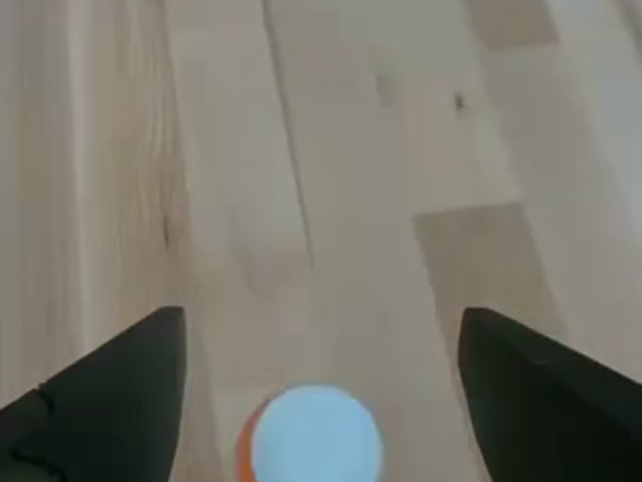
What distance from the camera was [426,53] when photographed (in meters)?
0.30

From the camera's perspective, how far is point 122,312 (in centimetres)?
24.1

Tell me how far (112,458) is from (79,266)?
19.2 cm

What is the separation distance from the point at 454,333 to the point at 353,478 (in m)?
0.13

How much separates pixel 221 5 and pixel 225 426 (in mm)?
186

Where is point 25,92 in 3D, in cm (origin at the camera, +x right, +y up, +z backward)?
(-12.7, 6.4, -27.0)

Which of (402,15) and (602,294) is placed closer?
(602,294)

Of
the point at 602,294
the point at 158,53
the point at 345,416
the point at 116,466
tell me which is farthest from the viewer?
the point at 158,53

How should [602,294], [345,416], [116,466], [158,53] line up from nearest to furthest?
[116,466] < [345,416] < [602,294] < [158,53]

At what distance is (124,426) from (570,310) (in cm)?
22.1

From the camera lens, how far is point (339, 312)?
0.817 feet

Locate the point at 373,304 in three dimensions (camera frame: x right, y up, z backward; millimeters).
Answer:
(19, -24, -251)

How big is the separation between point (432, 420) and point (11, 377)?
5.95 inches

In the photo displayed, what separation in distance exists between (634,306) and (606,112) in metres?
0.09

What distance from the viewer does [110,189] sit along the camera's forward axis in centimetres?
25.8

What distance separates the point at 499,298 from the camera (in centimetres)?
25.7

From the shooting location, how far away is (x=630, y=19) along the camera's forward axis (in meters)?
0.31

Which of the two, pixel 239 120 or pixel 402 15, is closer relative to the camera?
pixel 239 120

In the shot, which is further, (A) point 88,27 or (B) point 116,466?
(A) point 88,27

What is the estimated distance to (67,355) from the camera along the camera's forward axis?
9.17 inches

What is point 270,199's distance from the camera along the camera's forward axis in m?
0.26

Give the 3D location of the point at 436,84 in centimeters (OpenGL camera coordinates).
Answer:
(5.0, 6.9, -29.1)

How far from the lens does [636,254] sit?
269mm
